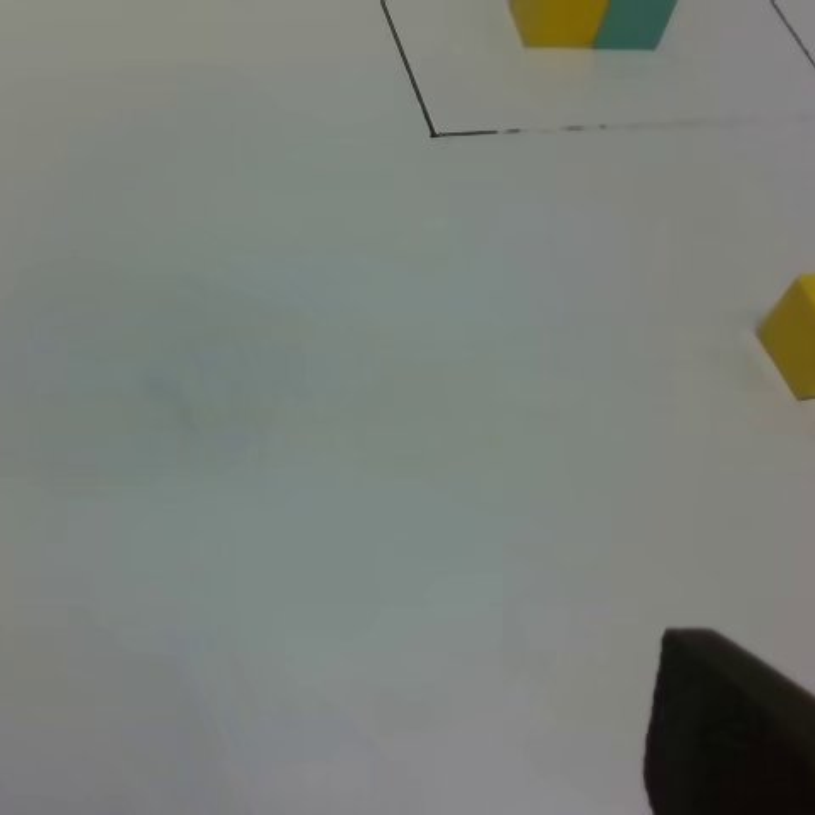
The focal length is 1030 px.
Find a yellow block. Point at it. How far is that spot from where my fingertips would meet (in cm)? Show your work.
Where the fingertips would meet: at (322, 665), depth ≈ 12.4 cm
Yellow block: at (798, 335), depth ≈ 43.3 cm
Ahead = object depth - fingertip depth = 43.3 - 12.4 = 30.9 cm
Right of the fingertips ≈ 20.6 cm
Down from the fingertips ≈ -6.3 cm
Distance = √(ahead² + right² + down²) = √(30.9² + 20.6² + (-6.3)²) = 37.7 cm
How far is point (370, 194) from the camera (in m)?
0.484
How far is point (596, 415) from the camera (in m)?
0.426
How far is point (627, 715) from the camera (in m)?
0.357
